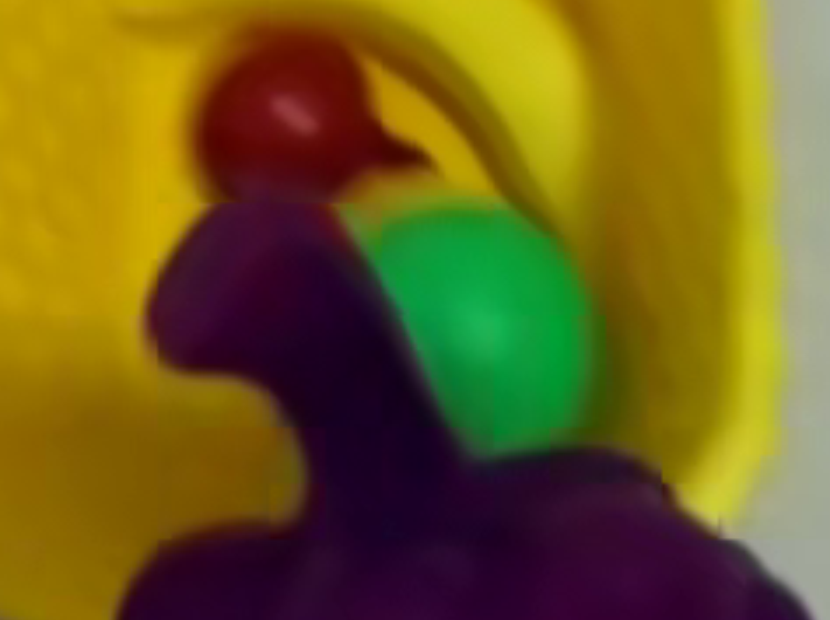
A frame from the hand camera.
Looking at this photo, which side of the banana holds the small red fruit at pixel (292, 103), left or right? left
If this photo were rotated 180 degrees, which side of the small red fruit at pixel (292, 103) would the green pear be on: left or right? left
To drag a selection box from the center of the small red fruit at pixel (292, 103) to the center of the green pear in top-origin pixel coordinates, would the y displacement be positive or negative? positive
